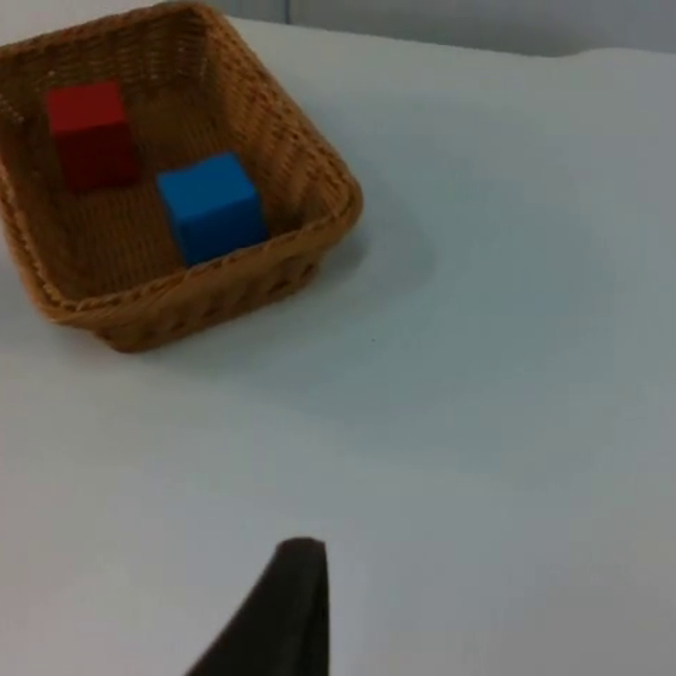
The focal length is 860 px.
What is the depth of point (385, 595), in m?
0.412
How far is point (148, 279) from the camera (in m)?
0.541
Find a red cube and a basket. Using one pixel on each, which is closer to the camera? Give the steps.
Red cube: pixel (90, 133), depth ≈ 56.4 cm
Basket: pixel (218, 297), depth ≈ 50.2 cm
Compare the depths: 50.2 < 56.4
Answer: basket
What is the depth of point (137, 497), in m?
0.452
